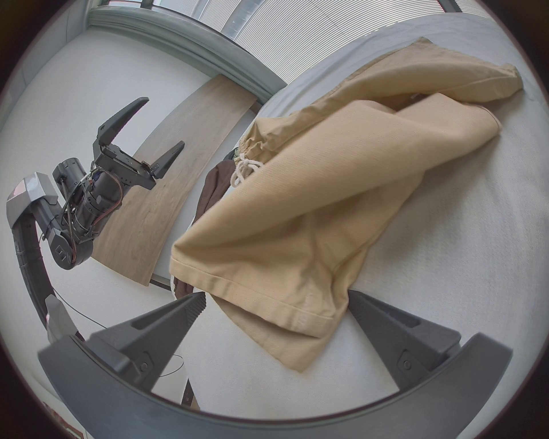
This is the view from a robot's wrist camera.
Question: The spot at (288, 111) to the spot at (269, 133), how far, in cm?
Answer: 30.4 cm

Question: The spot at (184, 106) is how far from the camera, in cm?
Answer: 71.3 cm

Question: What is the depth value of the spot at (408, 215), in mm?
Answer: 71 mm

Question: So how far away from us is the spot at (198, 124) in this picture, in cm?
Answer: 76.8 cm

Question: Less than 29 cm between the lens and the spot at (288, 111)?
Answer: no

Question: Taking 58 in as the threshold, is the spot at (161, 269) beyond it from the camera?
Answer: no

